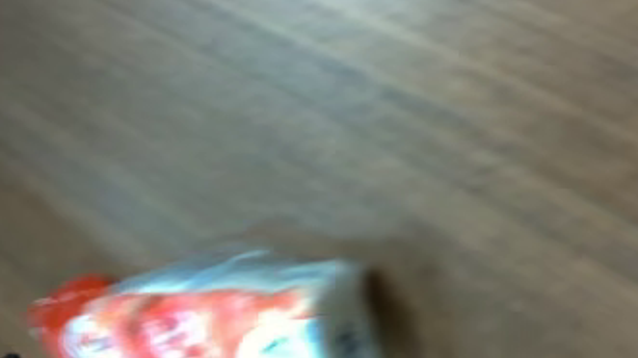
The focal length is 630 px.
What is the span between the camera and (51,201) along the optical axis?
0.22 metres

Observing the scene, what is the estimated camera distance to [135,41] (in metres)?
0.19

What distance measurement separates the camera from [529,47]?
0.456 ft

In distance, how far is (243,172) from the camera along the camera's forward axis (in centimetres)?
17.9

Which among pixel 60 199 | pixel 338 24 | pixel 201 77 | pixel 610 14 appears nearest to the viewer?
pixel 610 14

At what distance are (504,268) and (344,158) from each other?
1.91 inches

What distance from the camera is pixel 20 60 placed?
0.719ft

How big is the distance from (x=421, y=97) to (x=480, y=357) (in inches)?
2.55

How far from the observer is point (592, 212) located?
0.448ft

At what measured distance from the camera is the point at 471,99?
14.6cm

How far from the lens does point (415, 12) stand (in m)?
0.15

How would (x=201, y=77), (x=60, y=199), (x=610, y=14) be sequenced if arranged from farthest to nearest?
1. (x=60, y=199)
2. (x=201, y=77)
3. (x=610, y=14)

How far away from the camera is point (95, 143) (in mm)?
206

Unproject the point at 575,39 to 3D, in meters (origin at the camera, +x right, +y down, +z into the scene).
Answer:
(0.056, -0.031, 0.134)

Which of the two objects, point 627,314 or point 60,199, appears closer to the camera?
point 627,314

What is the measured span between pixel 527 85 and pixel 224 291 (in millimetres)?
86

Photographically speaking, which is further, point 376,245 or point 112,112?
point 112,112

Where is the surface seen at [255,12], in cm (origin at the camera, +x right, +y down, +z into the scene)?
(-1.7, -4.6, 17.2)

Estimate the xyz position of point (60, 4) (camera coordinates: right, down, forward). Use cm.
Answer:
(-8.6, -5.8, 20.7)

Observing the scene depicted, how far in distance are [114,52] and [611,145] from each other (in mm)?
147

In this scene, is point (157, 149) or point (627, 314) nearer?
point (627, 314)

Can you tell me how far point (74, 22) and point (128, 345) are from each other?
0.11 metres

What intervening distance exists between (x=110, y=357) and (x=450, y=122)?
0.11 m
